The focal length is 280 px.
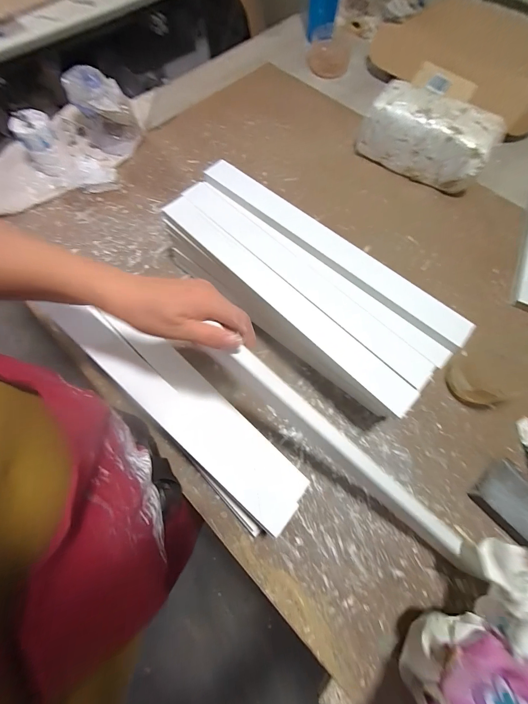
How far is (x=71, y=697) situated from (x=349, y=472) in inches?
13.40

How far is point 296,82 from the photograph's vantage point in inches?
29.42

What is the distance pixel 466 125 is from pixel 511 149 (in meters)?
0.251

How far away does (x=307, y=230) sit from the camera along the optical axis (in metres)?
0.396

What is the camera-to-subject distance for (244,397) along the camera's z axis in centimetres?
42.9

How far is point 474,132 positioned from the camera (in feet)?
1.663

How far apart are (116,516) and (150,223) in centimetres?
53.7

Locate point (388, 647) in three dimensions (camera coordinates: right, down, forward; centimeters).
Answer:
(14.6, 34.6, 32.8)

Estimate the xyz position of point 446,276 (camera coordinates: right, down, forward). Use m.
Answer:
(0.341, -0.140, 0.523)

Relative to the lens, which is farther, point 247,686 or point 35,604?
point 247,686

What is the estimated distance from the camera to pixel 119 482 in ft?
0.742

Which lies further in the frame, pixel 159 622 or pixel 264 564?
pixel 159 622

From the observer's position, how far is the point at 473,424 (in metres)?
0.426

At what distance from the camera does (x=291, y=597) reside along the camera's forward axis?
34.3cm

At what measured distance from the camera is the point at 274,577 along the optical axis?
1.151 ft

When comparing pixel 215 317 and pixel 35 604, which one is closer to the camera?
pixel 35 604

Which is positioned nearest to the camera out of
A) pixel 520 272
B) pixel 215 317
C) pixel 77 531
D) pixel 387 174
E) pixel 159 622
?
pixel 77 531

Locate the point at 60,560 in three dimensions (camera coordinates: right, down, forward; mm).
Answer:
(-113, 115, 155)

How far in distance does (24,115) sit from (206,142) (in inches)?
14.00

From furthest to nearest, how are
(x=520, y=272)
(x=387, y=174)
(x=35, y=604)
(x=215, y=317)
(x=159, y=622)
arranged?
1. (x=159, y=622)
2. (x=387, y=174)
3. (x=520, y=272)
4. (x=215, y=317)
5. (x=35, y=604)

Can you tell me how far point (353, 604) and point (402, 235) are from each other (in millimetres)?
601

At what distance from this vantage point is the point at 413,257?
1.757 feet

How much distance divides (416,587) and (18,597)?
41.8 cm
